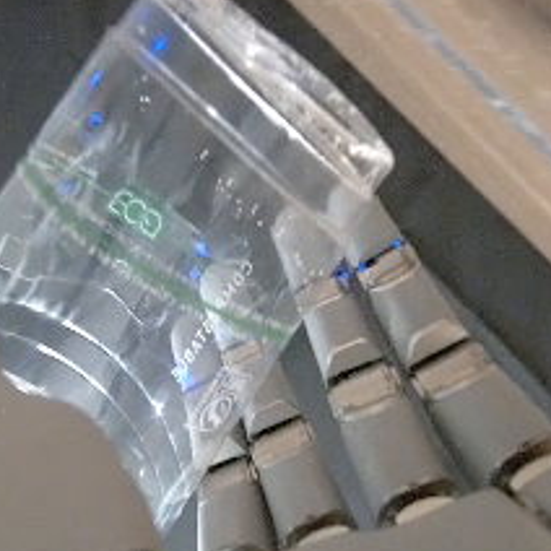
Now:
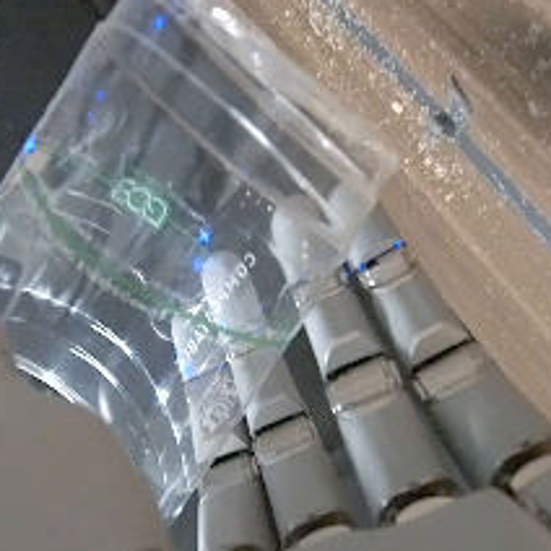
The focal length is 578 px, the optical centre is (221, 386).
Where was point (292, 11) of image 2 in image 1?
out of view
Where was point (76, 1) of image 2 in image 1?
out of view
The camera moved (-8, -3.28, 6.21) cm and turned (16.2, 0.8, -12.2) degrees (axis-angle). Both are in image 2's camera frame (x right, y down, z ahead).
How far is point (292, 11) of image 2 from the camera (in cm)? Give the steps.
Match in image 1: out of view, so can't triangulate
Depth: about 36.4 cm
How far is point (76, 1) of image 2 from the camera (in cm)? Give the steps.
Match in image 1: out of view, so can't triangulate
Depth: about 76.2 cm
